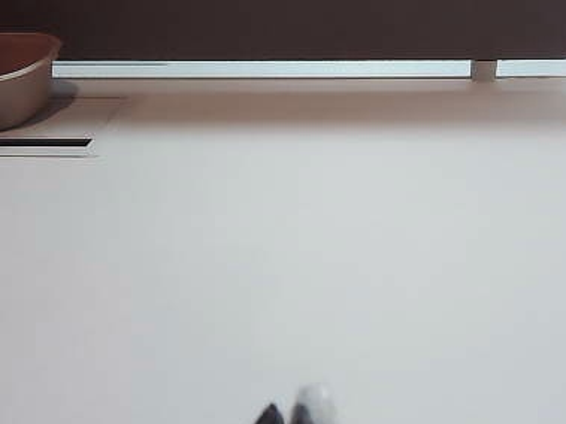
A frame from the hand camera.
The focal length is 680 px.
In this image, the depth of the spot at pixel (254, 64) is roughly 67.2 cm.
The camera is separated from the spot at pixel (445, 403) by 29.9 cm.
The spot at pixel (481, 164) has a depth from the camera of 47.5 cm.
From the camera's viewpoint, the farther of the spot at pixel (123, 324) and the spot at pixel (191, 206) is the spot at pixel (191, 206).
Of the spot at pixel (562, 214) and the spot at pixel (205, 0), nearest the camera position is the spot at pixel (562, 214).
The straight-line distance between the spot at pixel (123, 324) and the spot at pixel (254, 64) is 37.4 cm.
